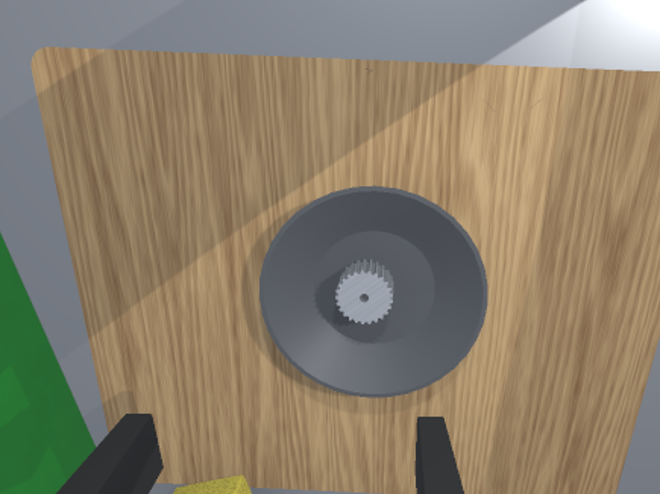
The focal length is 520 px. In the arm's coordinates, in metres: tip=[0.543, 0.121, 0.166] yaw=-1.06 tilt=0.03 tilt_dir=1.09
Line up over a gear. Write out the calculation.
Gear: pixel (364, 291)
Going straight down, the gripper lands at: (353, 228)
Error right in the picture ≈ 0.008 m
Error up in the picture ≈ -0.034 m
Picture right, in the arm's axes = (cos(yaw), sin(yaw)) = (cos(-1.06), sin(-1.06)) = (0.489, -0.872)
Picture up, in the arm's axes = (-sin(yaw), cos(yaw)) = (0.872, 0.489)
Move = error right × picture right + error up × picture up = 0.008 × (0.489, -0.872) + (-0.034) × (0.872, 0.489) = (-0.026, -0.024) m
Goal = tip + move = (0.543, 0.121) + (-0.026, -0.024) = (0.517, 0.097) m
Length of the move = √((-0.026)² + (-0.024)²) = 0.035 m
Lined up before the move (within 0.02 m)? 0.035 ≥ 0.02, so no
